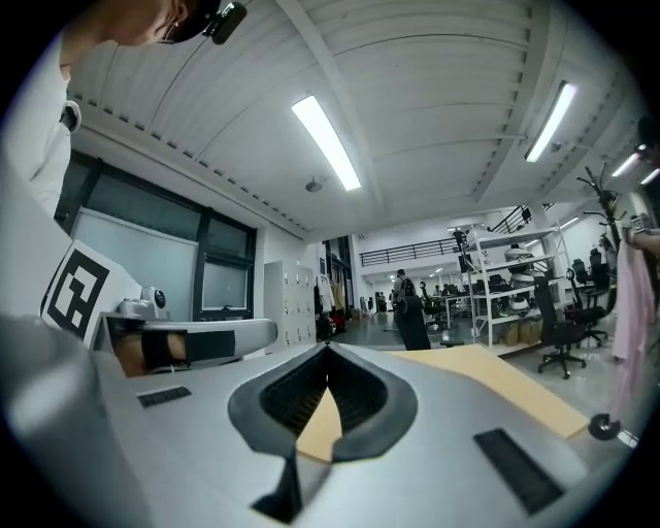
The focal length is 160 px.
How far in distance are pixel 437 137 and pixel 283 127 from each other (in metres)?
1.682

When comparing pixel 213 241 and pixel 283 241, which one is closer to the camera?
pixel 213 241

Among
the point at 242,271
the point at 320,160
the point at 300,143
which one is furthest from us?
the point at 242,271

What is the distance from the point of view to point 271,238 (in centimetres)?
260.6

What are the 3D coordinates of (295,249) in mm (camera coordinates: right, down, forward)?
(-718, -406, 3221)

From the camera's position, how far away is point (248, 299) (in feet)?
7.635

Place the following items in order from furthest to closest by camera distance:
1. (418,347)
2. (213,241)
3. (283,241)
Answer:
(283,241) > (213,241) > (418,347)

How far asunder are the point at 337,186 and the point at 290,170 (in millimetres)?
722

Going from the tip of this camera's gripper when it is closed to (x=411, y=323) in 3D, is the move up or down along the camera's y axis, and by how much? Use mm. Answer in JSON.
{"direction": "down", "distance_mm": 445}

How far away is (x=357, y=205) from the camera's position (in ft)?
8.690

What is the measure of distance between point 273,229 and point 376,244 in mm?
3643

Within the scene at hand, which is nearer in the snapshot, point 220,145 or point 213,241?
point 220,145

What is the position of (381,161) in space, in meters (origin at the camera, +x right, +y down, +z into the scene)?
(0.644, -1.345, 1.687)

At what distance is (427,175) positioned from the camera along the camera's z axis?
186.1 cm

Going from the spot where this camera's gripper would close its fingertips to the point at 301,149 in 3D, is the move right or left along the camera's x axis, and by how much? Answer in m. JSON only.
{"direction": "left", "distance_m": 0.305}

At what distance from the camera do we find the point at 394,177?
77.31 inches

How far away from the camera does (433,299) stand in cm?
361.0

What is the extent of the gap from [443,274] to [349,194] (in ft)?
14.808

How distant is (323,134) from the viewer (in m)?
1.036

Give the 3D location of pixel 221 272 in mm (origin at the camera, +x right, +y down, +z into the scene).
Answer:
(-1604, 64, 2046)

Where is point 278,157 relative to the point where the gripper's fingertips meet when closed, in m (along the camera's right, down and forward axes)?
(-0.585, -1.353, 1.449)

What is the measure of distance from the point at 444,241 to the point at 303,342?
5.154m

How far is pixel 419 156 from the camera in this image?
61.12 inches

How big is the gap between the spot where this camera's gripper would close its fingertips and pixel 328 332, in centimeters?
354.1

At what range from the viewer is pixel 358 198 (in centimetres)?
245.2

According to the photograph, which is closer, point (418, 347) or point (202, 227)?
point (418, 347)

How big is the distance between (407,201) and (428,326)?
3.023 m
